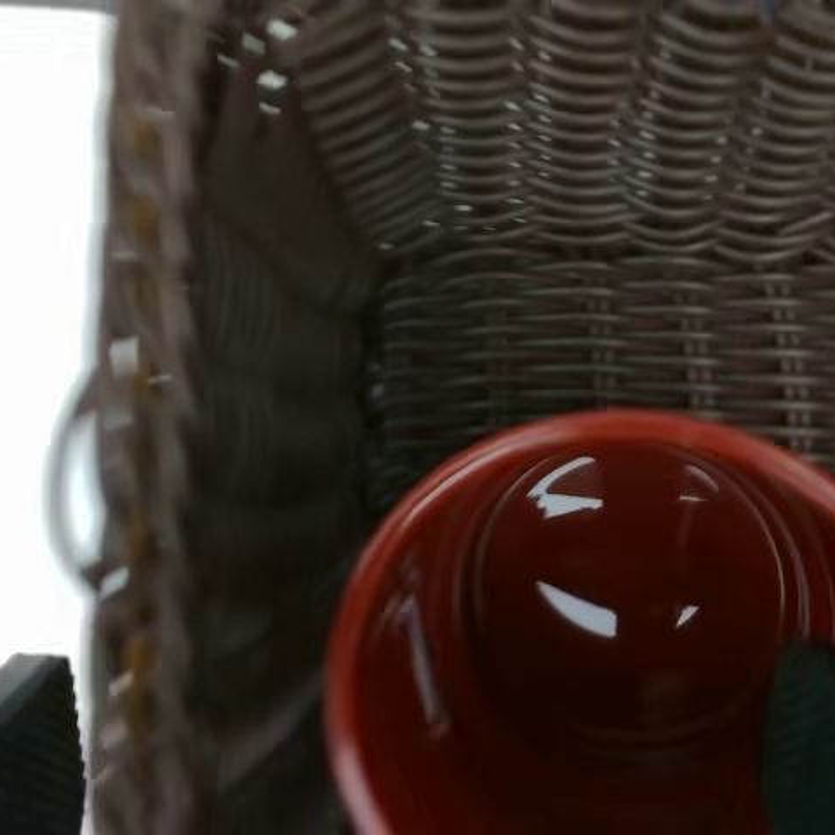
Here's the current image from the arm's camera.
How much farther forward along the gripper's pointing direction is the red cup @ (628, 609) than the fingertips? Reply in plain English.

Roughly 0.083 m ahead of the tips.

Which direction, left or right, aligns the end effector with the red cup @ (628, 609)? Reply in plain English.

Easy: right.

